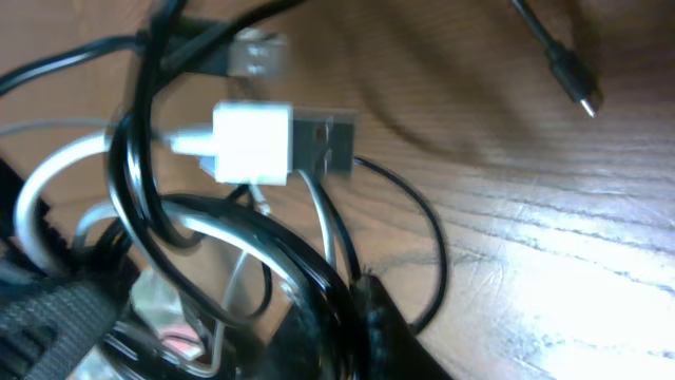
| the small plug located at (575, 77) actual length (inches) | 1.1 |
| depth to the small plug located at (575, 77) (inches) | 4.8 |
